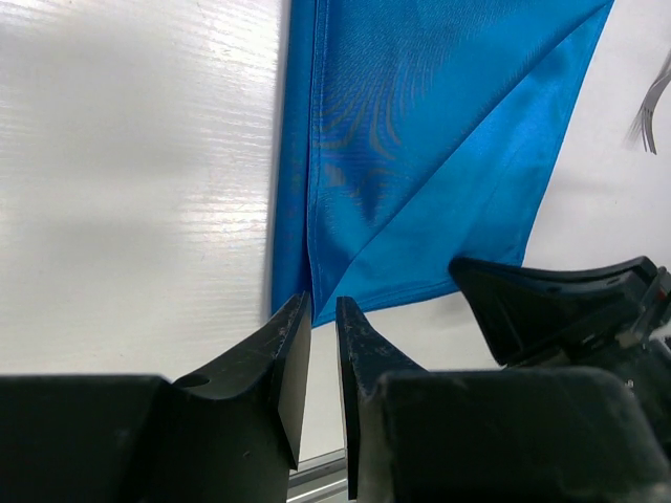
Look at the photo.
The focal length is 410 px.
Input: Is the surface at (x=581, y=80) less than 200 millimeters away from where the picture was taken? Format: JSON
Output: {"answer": false}
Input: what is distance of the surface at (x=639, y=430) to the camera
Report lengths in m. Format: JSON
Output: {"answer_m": 0.032}
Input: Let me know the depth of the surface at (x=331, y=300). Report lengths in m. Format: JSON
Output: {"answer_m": 0.270}
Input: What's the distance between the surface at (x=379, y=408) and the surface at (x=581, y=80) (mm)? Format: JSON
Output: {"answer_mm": 370}
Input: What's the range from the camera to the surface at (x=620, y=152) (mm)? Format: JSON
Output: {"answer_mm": 392}
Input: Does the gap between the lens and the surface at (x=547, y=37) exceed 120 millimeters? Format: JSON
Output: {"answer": true}
